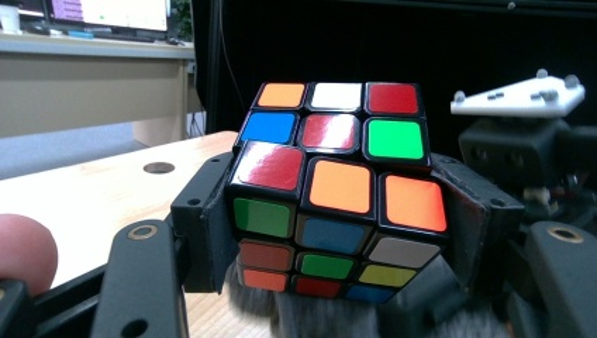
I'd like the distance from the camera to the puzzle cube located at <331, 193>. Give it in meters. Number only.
0.082
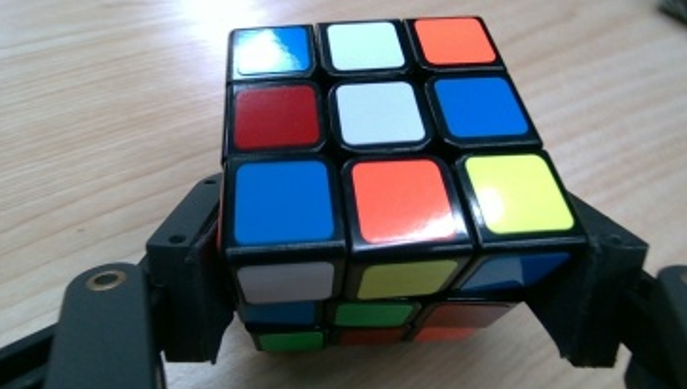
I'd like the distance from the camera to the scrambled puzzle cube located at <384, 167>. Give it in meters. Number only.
0.065
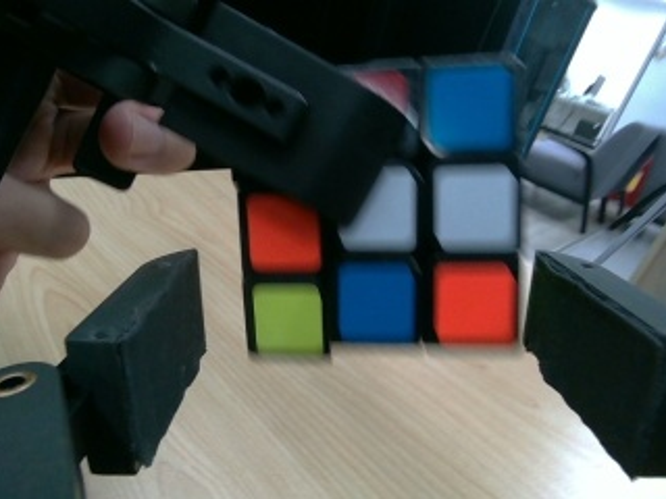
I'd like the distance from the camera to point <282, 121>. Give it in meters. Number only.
0.060
